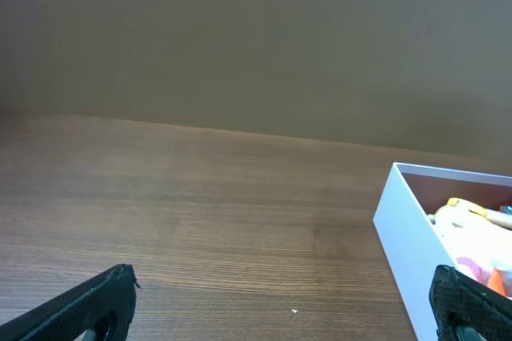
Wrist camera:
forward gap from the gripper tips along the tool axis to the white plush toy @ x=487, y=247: 161 mm
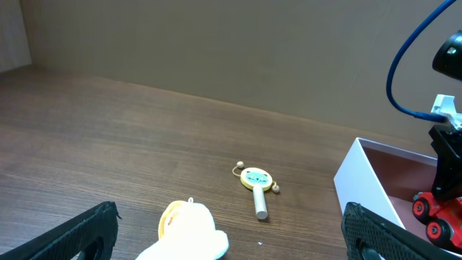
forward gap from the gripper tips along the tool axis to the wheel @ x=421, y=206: 195 mm
